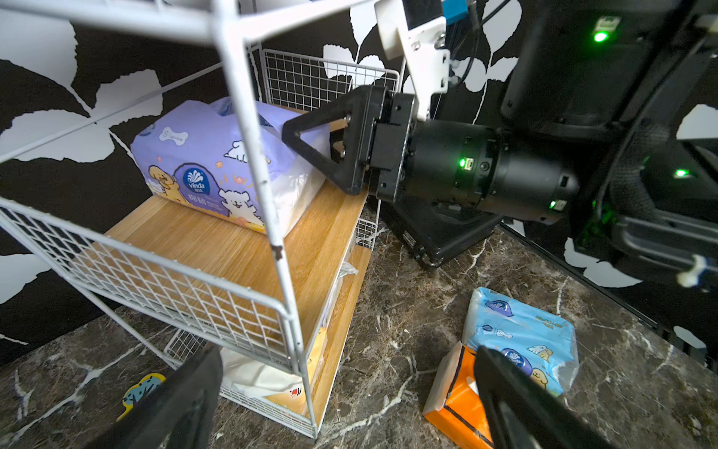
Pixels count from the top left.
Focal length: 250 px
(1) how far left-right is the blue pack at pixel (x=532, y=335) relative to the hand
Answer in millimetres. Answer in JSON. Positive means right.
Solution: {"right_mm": 274}
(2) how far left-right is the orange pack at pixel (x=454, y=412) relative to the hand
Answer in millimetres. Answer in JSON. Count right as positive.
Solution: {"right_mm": 121}
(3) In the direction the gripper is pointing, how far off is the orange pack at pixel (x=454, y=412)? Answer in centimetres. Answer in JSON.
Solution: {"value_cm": 10.6}
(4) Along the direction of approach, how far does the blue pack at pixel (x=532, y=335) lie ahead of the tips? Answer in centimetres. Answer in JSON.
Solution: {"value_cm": 20.3}
